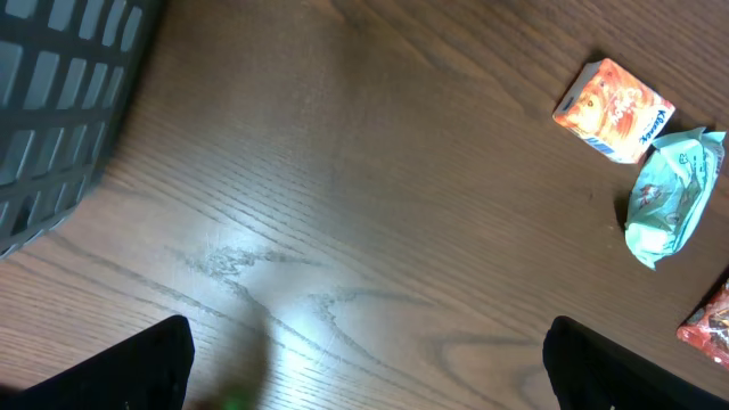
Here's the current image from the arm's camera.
The horizontal and vertical correction to target the orange box at (613, 112) is 18.8 centimeters to the right and 1.3 centimeters up.
Between the red snack bar at (704, 330) and the pale green packet at (677, 180), the end effector is closest to the pale green packet.
